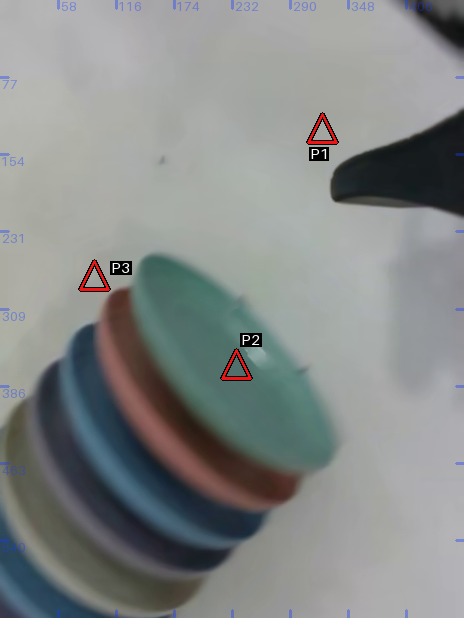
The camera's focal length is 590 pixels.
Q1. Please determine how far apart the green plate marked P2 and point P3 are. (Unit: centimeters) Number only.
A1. 18.0

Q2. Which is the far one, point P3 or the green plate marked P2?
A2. point P3

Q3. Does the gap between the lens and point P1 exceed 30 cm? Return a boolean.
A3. true

